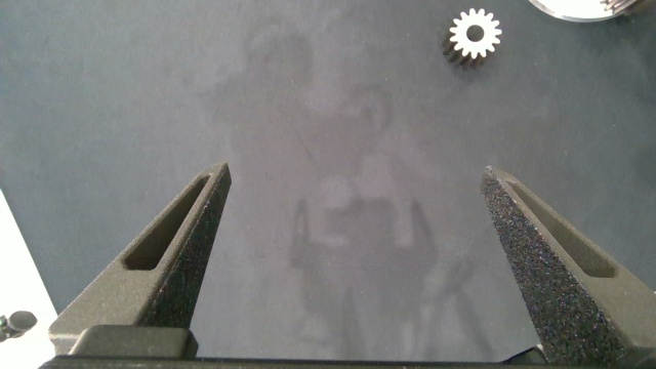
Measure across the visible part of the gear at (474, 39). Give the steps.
Physical size ≈ 4.0 cm
Edge pixels: (451, 27), (494, 49)
Size in pixels = sqrt((494 - 451)^2 + (49 - 27)^2) = 48 px
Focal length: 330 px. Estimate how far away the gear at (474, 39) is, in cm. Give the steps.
Distance = focal length * physical size / size in pixels = 330 * 4.0 / 48 = 27.5 cm
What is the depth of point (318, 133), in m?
0.314
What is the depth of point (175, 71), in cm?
32.4
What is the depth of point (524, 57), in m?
0.300
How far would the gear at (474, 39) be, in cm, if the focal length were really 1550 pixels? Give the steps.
Distance = focal length * physical size / size in pixels = 1550 * 4.0 / 48 = 129.2 cm
